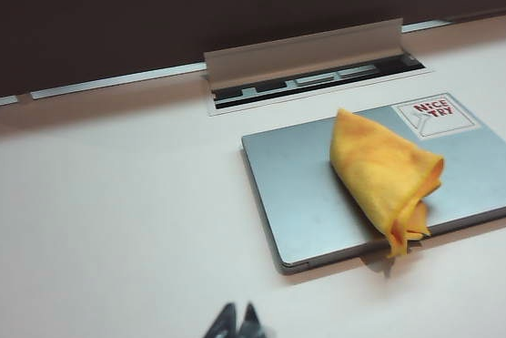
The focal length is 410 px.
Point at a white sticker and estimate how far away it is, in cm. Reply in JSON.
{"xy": [433, 113], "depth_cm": 58.8}
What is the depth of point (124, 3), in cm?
65.1
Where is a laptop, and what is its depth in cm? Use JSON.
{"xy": [304, 199], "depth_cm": 47.6}
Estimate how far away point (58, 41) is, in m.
0.67
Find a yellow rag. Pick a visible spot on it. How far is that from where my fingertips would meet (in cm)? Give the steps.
Where the fingertips would meet: pixel (239, 319), depth: about 9.5 cm
Yellow rag: pixel (386, 173), depth: about 42.5 cm
Ahead = object depth - fingertip depth = 42.5 - 9.5 = 33.0 cm
Right of the fingertips: about 11.9 cm
Down from the fingertips: about -1.8 cm
Total distance = sqrt(ahead^2 + right^2 + down^2) = sqrt(33.0^2 + 11.9^2 + (-1.8)^2) = 35.1 cm
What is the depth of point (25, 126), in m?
0.67
